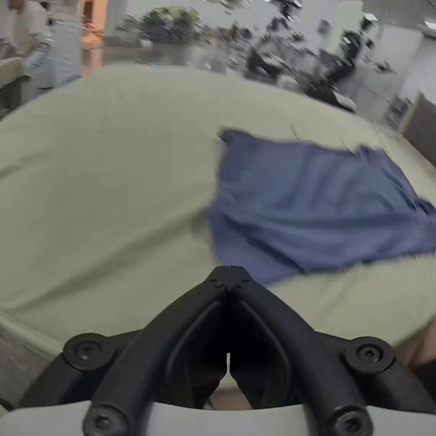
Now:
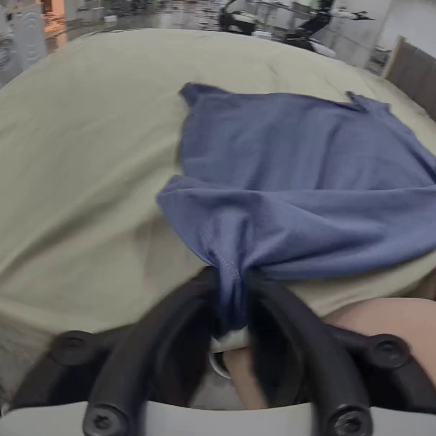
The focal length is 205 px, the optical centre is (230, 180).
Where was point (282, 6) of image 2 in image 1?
[310, 53]
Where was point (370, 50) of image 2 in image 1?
[389, 102]
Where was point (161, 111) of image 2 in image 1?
[194, 172]
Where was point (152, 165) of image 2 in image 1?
[184, 229]
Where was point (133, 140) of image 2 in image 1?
[168, 200]
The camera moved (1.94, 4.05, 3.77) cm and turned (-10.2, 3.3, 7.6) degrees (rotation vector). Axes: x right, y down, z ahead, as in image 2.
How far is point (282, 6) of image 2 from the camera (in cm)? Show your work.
In image 1: (310, 53)
Lens distortion: too large to triangulate
Estimated depth: about 269.7 cm
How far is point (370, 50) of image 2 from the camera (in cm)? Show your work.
In image 1: (389, 102)
Lens distortion: too large to triangulate
Estimated depth: about 203.2 cm
